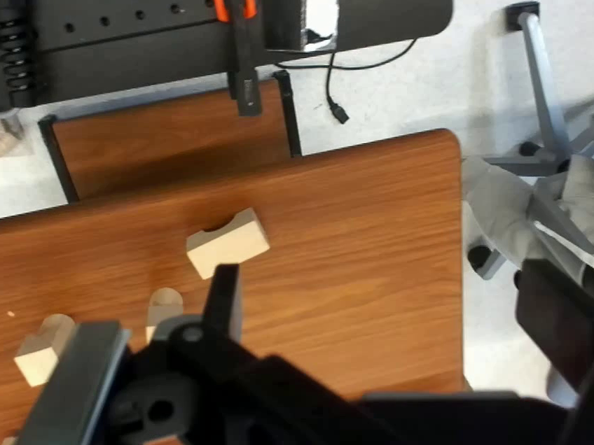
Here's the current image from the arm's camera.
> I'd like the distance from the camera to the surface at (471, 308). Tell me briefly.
About 141.2 centimetres from the camera.
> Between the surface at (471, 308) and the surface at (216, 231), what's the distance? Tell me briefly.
Around 115.9 centimetres, point to point.
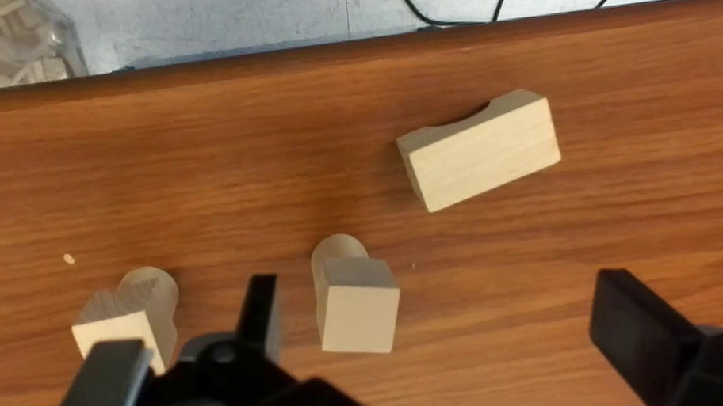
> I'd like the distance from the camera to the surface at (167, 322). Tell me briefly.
About 24.2 centimetres from the camera.
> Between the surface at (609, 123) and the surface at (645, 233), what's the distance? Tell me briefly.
Around 6.3 centimetres, point to point.
